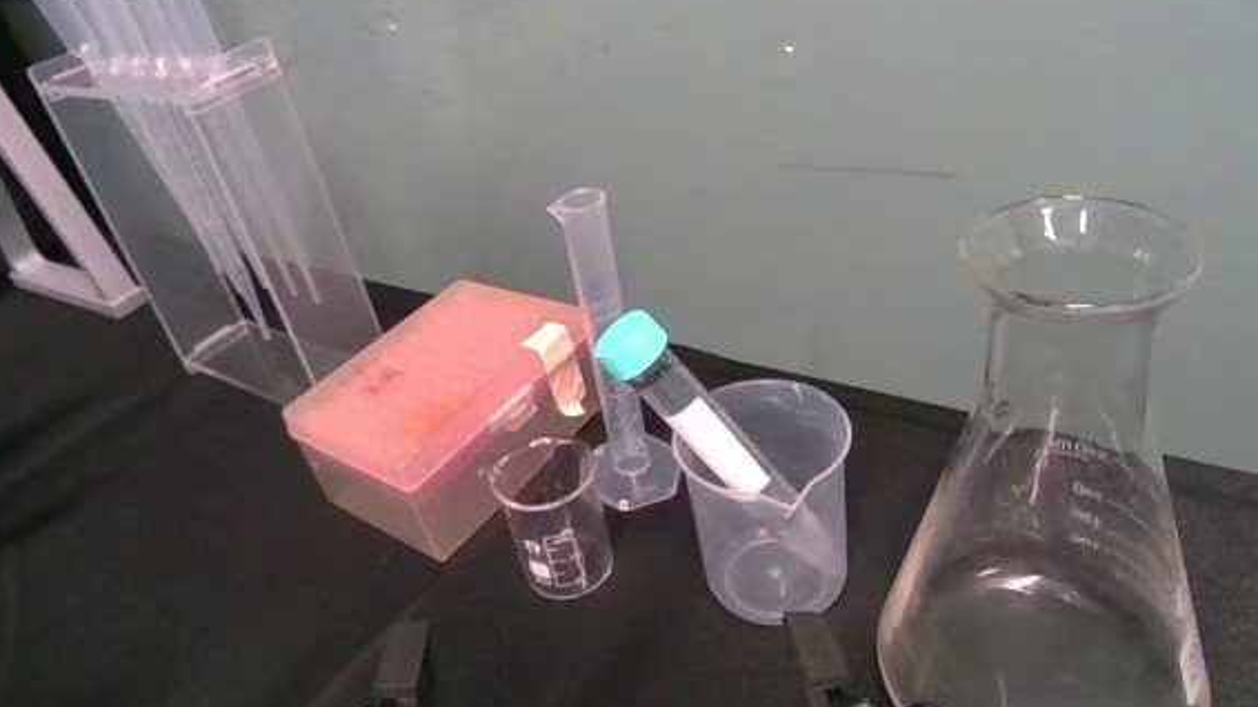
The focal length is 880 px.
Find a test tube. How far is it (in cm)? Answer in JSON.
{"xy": [632, 347], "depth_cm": 26.5}
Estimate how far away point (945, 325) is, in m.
0.643
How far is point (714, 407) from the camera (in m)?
0.278
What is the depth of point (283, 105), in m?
0.381
